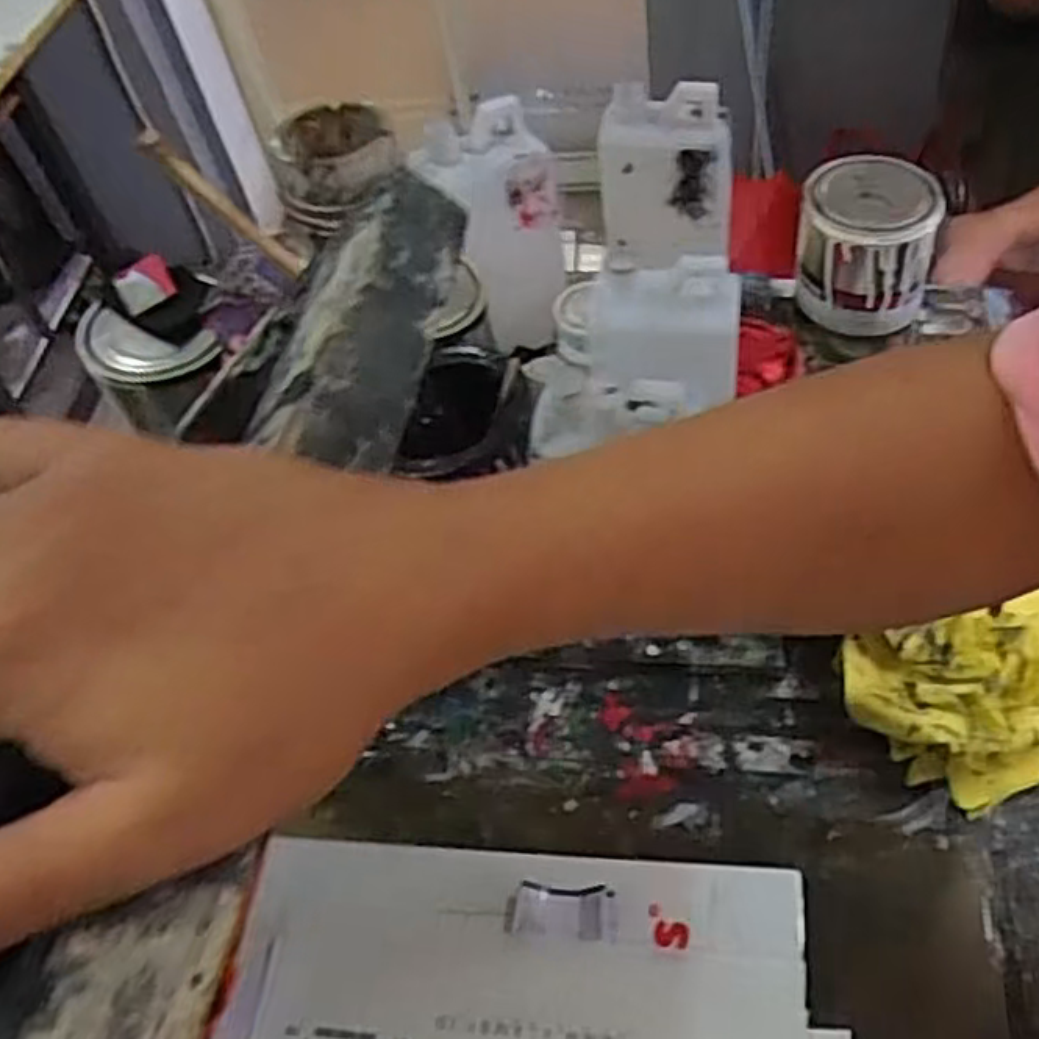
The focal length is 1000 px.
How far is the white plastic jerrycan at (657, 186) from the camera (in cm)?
76.6
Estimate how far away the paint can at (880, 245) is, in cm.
81.6
